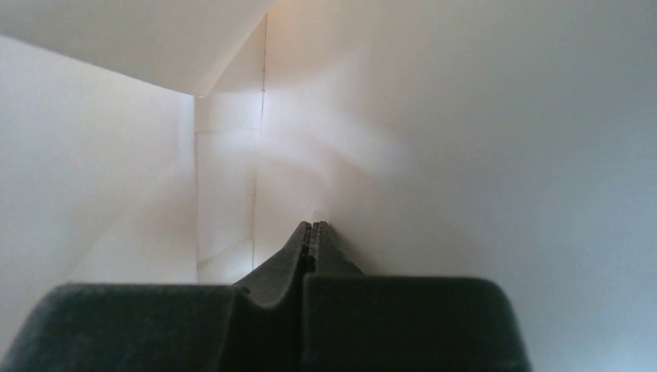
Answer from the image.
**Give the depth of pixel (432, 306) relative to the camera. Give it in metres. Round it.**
approx. 0.03 m

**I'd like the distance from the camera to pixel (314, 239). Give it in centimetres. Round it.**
approx. 12 cm

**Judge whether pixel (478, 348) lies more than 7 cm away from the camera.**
no

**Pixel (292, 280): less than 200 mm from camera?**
yes

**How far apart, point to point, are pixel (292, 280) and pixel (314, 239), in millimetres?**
approx. 42 mm

